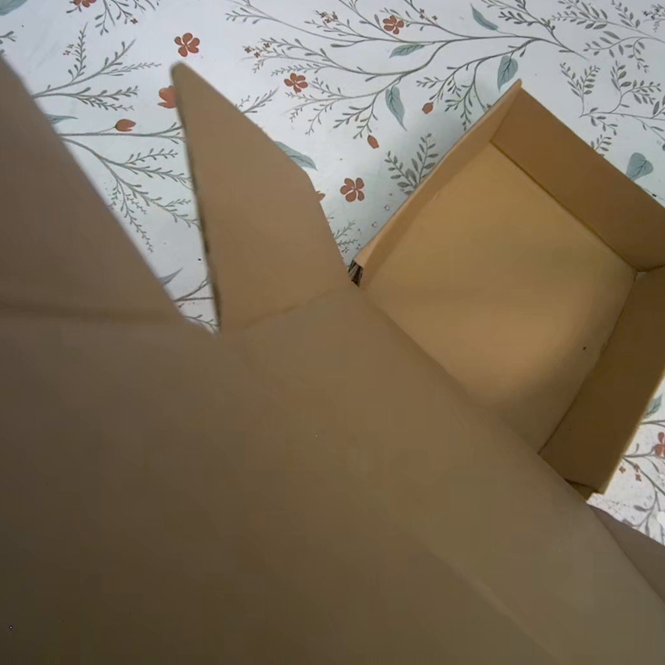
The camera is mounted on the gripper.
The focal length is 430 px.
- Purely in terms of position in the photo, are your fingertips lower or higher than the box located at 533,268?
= lower
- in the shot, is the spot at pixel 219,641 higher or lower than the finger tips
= lower
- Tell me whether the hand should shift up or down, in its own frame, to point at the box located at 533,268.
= down
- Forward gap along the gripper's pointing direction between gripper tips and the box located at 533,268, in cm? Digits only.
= 18.8
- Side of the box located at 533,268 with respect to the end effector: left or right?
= right
